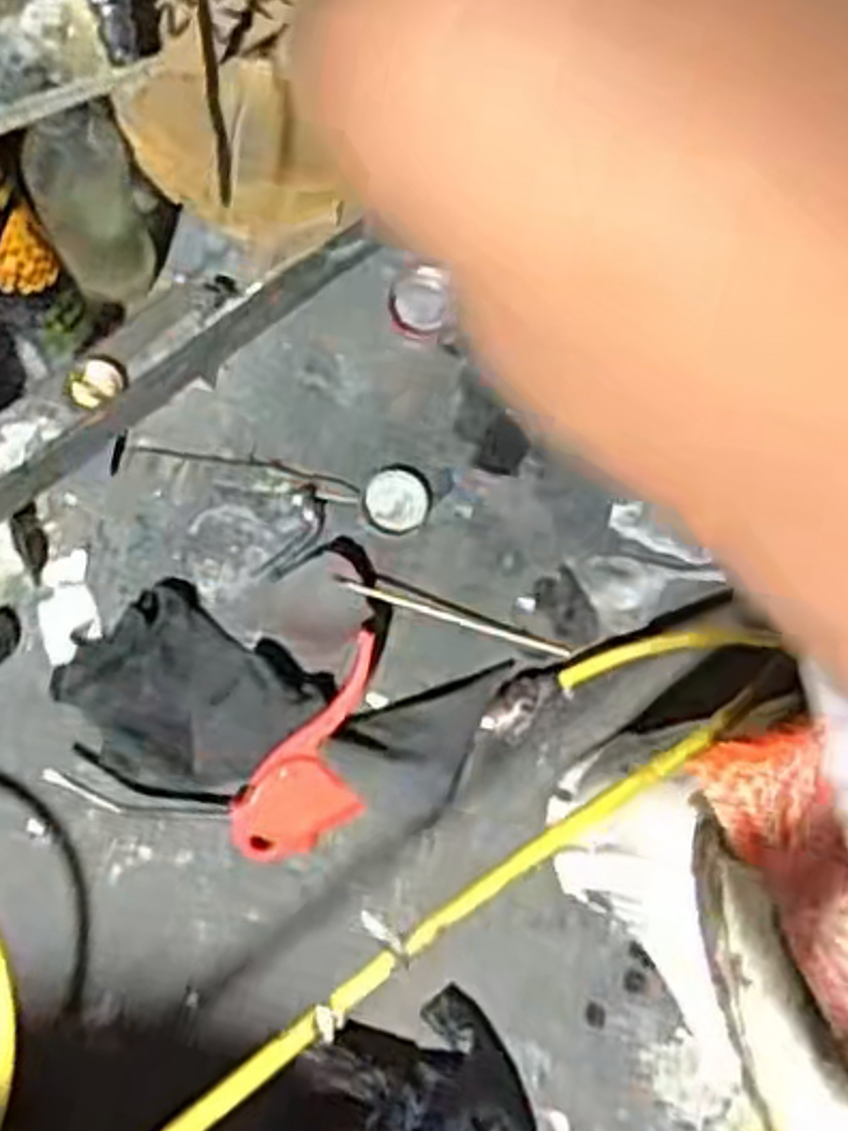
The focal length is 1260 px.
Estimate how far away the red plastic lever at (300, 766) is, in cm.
69.2
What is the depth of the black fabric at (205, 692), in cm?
70.1
